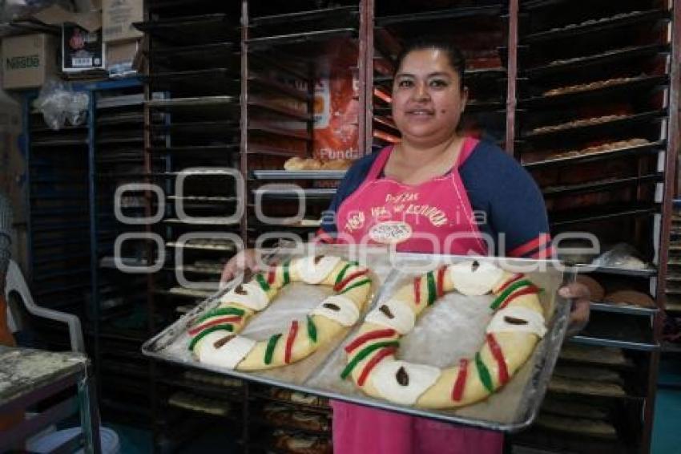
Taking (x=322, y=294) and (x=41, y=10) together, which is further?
(x=41, y=10)

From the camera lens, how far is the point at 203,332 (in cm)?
122

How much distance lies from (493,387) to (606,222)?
1.86 meters

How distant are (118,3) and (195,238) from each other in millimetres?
1611

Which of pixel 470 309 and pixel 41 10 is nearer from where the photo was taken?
pixel 470 309

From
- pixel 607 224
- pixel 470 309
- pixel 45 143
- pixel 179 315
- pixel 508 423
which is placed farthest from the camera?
pixel 45 143

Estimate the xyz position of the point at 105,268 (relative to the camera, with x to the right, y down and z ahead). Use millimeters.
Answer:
(-1820, 319, 3521)

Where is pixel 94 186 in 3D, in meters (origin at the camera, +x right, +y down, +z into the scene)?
(-1.71, -0.28, 3.15)

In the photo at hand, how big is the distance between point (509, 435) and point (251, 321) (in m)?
1.35

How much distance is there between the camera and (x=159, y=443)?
9.16 feet

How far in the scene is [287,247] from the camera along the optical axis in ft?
5.43

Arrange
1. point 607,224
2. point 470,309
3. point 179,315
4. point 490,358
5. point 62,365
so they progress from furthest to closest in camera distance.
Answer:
point 179,315 → point 607,224 → point 62,365 → point 470,309 → point 490,358

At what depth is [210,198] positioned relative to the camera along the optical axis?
2.52m

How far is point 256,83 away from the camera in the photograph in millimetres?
2465

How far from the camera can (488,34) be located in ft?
7.73

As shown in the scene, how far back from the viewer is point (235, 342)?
117cm

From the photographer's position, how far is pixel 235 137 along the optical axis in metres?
2.77

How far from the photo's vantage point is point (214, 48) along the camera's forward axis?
7.88ft

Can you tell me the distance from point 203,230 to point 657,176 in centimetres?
233

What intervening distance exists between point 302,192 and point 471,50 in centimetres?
128

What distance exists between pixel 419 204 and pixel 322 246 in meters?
0.37

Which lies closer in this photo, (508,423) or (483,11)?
(508,423)

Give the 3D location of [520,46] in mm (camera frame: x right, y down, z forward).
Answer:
(789, -789, 1997)
